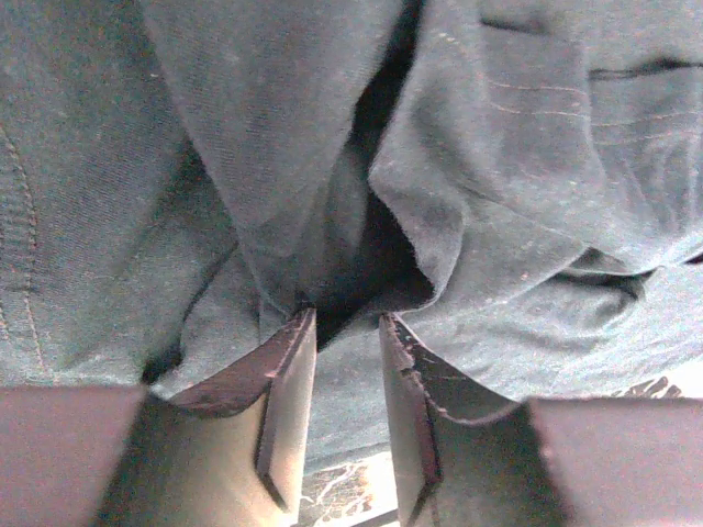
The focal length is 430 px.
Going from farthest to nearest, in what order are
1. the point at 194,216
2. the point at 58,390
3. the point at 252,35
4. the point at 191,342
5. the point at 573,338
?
the point at 573,338 → the point at 191,342 → the point at 194,216 → the point at 252,35 → the point at 58,390

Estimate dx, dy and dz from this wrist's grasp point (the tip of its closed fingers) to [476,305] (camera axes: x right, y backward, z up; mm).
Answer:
(47, -8, 5)

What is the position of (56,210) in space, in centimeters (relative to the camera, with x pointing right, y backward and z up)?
(-7.0, -10.0, 1.4)

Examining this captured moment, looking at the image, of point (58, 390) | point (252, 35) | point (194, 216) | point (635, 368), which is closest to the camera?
point (58, 390)

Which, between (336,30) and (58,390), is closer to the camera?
(58,390)

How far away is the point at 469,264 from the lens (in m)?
0.148

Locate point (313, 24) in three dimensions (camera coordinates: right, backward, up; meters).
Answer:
(-0.007, -0.080, 0.046)

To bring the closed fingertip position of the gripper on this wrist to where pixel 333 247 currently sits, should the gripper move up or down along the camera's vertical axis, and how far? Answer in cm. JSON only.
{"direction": "up", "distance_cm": 2.5}

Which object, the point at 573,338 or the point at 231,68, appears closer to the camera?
the point at 231,68

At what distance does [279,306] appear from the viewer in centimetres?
13.8

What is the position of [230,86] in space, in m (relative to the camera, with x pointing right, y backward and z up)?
(-0.025, -0.085, 0.036)

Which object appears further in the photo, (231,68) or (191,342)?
(191,342)

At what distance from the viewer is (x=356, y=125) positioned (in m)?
0.110

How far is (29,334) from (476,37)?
13.5 cm

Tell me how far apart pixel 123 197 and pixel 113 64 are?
0.030m

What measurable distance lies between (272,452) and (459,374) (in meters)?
0.042

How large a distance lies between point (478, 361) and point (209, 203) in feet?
0.510

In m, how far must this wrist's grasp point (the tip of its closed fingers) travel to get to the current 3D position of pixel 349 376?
0.042

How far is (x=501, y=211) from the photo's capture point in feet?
0.451

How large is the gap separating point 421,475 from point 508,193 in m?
0.074

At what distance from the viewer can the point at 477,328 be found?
0.195 m

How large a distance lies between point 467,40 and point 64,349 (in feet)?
0.433

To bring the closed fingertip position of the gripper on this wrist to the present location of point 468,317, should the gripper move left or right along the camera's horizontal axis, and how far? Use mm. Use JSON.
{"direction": "right", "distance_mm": 51}

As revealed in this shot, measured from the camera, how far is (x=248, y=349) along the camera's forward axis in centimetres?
14.9

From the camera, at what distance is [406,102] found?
10.1 centimetres

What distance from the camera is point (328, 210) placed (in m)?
0.122

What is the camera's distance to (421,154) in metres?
0.112
